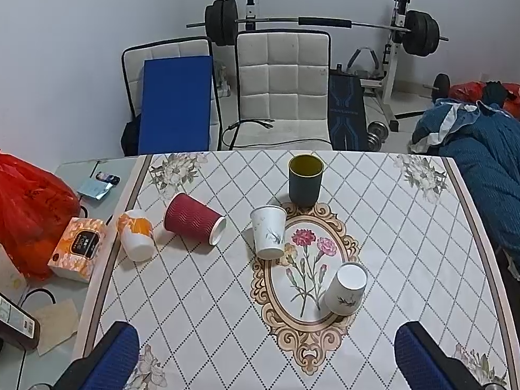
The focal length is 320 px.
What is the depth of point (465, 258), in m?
0.607
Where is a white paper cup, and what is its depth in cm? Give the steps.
Pixel: (269, 232)
Edge pixels: (268, 205), (268, 260)
Span in pixels = 260 - 205 = 55 px
Real span ~ 10.9 cm
Depth = focal length * real span / span in pixels = 320 * 10.9 / 55 = 63.4 cm
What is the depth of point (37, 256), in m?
0.575
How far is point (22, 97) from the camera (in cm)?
63.3
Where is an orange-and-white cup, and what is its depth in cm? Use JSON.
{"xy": [136, 236], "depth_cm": 60.1}
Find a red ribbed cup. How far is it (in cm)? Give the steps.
Pixel: (193, 218)
Edge pixels: (184, 239), (203, 204)
Span in pixels = sqrt((203 - 184)**2 + (239 - 204)**2) = 40 px
Real span ~ 8.2 cm
Depth = focal length * real span / span in pixels = 320 * 8.2 / 40 = 65.6 cm
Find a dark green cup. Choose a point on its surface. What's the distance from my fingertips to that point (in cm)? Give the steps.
Where the fingertips would meet: pixel (264, 311), depth ~ 13.1 cm
Dark green cup: pixel (305, 179), depth ~ 63.8 cm
Ahead = object depth - fingertip depth = 63.8 - 13.1 = 50.7 cm
Right of the fingertips ~ 8.1 cm
Down from the fingertips ~ -13.1 cm
Distance = sqrt(ahead**2 + right**2 + down**2) = sqrt(50.7**2 + 8.1**2 + (-13.1)**2) = 53.0 cm
